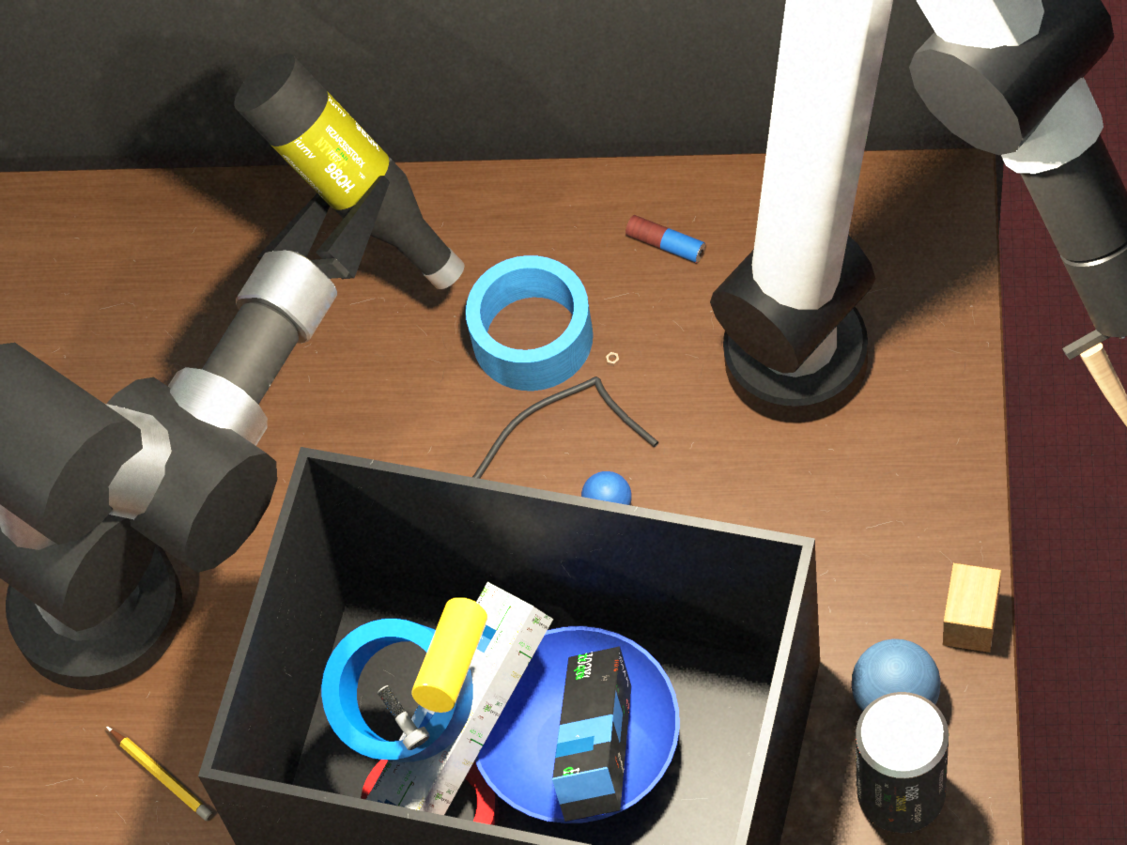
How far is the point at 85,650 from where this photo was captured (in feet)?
7.81

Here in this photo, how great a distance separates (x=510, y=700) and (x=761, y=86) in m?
0.56

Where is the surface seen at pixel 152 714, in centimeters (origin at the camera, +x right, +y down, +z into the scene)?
(-31.9, 22.6, 238.9)

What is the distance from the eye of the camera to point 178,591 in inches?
95.11

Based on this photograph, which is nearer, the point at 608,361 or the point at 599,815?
the point at 599,815

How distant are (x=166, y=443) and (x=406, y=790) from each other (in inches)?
12.14

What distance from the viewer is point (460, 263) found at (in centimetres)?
246.0

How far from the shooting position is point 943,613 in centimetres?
236.8

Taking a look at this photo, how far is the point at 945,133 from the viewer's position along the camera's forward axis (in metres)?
2.58

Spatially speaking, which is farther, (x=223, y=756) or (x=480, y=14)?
(x=480, y=14)

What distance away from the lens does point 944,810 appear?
7.526 ft

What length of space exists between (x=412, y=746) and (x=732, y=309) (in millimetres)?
430

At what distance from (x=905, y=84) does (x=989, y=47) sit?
642mm

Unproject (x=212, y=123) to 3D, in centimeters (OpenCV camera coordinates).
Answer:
(-29.7, -25.3, 260.2)

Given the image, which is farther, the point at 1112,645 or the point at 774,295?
the point at 1112,645

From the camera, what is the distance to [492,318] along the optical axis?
2.52m

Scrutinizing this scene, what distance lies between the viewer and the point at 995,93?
187.9 cm
